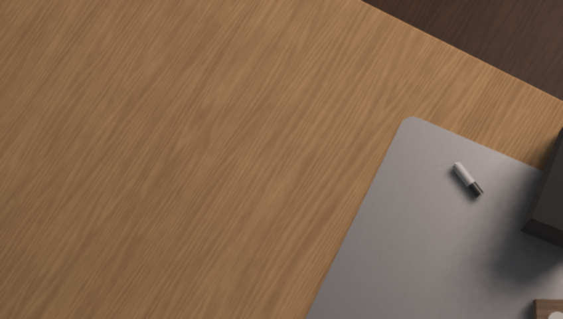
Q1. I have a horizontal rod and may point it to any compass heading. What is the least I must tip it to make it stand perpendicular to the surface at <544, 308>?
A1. approximately 90°

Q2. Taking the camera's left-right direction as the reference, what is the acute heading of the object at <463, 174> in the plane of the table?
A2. approximately 56°

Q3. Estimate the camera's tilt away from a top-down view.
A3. approximately 17°

